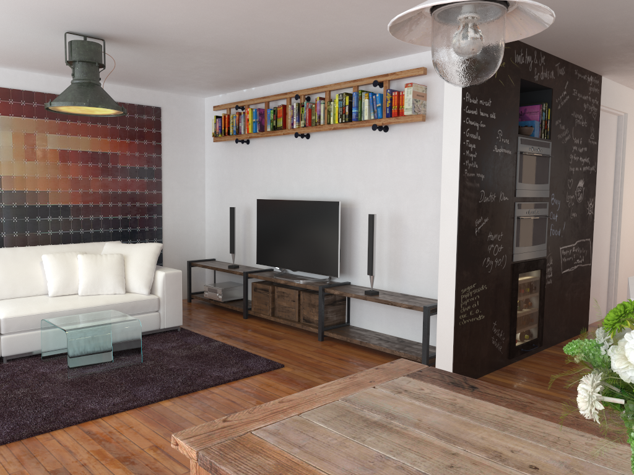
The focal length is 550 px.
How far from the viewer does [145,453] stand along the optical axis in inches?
111

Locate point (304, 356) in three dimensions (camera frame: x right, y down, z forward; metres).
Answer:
(-0.10, 0.98, 4.52)

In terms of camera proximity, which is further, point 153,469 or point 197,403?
point 197,403

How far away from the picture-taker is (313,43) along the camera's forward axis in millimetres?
4272

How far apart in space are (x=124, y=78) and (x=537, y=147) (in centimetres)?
410

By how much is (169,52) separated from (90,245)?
6.61ft

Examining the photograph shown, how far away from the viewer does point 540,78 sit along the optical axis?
4401 mm

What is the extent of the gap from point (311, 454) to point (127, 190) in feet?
18.0

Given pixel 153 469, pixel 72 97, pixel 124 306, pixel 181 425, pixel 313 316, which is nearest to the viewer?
pixel 153 469

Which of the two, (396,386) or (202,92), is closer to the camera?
(396,386)

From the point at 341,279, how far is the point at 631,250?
353 cm

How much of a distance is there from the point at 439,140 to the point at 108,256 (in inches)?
123

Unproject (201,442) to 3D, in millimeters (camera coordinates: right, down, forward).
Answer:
(-285, 507, 1357)

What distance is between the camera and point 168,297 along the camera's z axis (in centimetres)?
509

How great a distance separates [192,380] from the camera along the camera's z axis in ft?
12.7

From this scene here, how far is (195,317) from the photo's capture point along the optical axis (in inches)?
231

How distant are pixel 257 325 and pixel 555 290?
9.31ft

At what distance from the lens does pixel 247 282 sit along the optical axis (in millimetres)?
5789

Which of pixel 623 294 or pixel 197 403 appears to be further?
pixel 623 294

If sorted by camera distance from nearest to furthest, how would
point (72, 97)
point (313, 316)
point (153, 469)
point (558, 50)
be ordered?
1. point (153, 469)
2. point (72, 97)
3. point (558, 50)
4. point (313, 316)

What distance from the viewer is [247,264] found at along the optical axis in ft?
20.9

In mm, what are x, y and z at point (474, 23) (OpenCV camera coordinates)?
(344, -467, 1198)

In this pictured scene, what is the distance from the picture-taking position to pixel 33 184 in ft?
18.2
